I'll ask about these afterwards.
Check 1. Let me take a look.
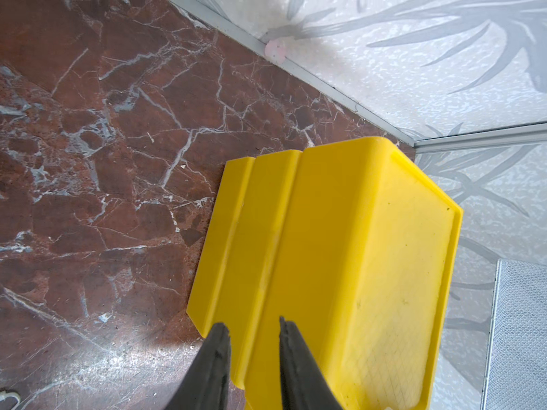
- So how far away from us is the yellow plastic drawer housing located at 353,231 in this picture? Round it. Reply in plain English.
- It's 15 centimeters away.
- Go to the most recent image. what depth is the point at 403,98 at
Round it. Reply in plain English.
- Depth: 53 centimeters.
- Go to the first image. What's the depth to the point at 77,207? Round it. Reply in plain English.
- Close to 23 centimeters.
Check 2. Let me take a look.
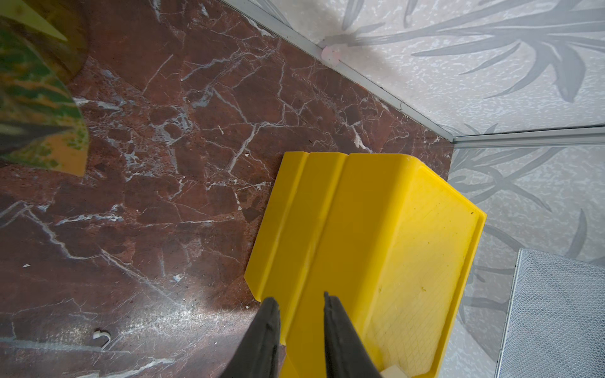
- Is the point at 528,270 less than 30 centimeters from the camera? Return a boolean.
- false
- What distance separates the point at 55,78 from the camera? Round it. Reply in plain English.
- Looks like 9 centimeters.
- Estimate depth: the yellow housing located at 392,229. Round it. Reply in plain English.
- Looks like 17 centimeters.
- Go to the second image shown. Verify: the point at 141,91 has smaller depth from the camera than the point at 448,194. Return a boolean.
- false
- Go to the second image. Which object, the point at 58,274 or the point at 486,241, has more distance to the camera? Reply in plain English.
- The point at 486,241, I'd say.
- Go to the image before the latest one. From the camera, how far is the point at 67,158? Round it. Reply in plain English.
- 22 centimeters from the camera.
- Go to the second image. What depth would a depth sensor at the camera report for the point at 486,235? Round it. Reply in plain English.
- I'd say 65 centimeters.
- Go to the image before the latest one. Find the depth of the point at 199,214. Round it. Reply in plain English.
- Close to 31 centimeters.
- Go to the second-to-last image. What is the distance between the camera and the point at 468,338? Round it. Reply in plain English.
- About 65 centimeters from the camera.
